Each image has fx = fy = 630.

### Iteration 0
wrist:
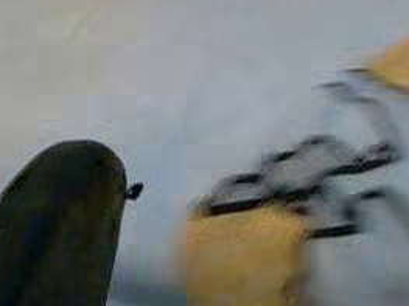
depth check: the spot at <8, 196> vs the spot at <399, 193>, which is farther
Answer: the spot at <399, 193>
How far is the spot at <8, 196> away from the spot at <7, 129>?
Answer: 38.1 cm
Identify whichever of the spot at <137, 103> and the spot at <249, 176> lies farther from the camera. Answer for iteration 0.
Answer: the spot at <137, 103>

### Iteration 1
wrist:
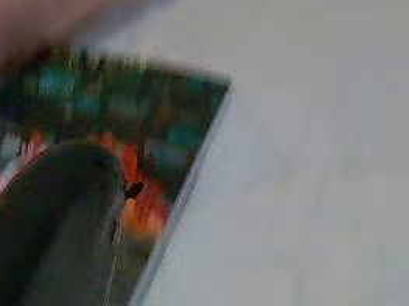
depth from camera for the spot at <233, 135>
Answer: 40.8 cm
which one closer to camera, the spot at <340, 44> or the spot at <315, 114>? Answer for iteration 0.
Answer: the spot at <315, 114>
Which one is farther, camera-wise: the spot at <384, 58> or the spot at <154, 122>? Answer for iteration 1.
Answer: the spot at <384, 58>

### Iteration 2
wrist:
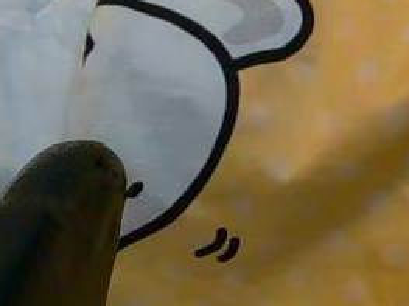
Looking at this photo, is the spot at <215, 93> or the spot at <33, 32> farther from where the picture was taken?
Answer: the spot at <33, 32>
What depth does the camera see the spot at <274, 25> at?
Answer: 25.6 cm
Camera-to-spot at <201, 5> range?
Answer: 26.7 cm
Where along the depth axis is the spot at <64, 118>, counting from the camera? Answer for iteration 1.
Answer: 40.1 cm
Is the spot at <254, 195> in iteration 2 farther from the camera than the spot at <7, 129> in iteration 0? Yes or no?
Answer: no
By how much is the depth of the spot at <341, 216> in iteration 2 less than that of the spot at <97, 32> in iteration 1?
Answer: 26.1 cm
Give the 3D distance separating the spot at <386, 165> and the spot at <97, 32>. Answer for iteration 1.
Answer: 26.9 cm
